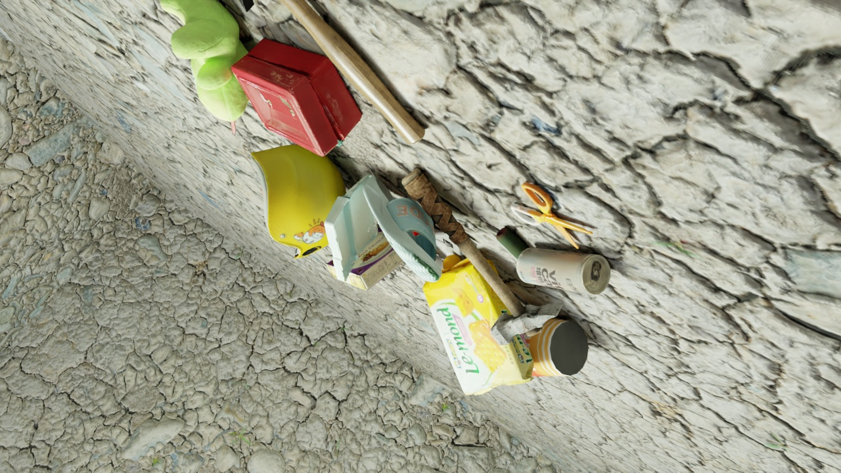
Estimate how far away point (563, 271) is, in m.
0.811
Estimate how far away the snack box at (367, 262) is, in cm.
125.8
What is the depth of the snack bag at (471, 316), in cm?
107.4
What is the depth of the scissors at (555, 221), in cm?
78.3
